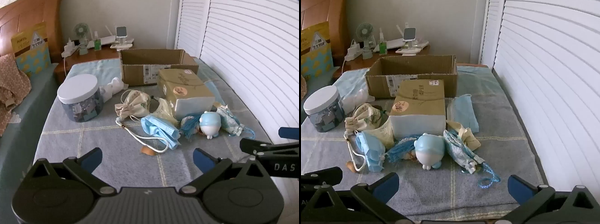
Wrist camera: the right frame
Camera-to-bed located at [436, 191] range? approx. 23.8 cm
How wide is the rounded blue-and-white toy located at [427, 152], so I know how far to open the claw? approx. 4.6 cm
